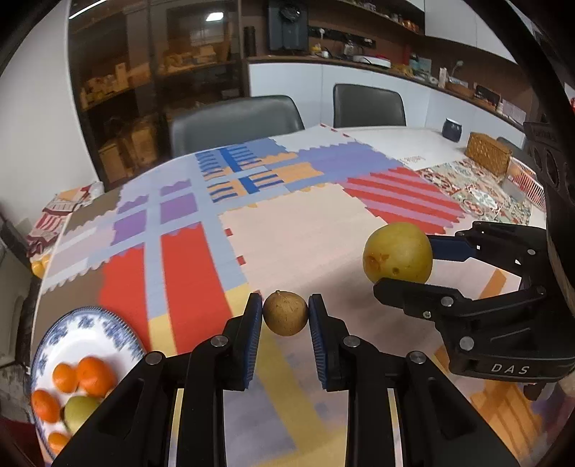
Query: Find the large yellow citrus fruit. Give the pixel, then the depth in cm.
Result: (x=398, y=257), 12.2 centimetres
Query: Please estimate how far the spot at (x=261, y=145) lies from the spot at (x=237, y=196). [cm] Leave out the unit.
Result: 22.3
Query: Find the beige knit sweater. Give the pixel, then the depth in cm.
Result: Beige knit sweater not found
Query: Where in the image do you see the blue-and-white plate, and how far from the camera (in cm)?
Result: (x=108, y=331), 15.5 centimetres
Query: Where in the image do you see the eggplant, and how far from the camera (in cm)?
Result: No eggplant in this image
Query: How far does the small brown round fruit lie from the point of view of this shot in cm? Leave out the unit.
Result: 11.2
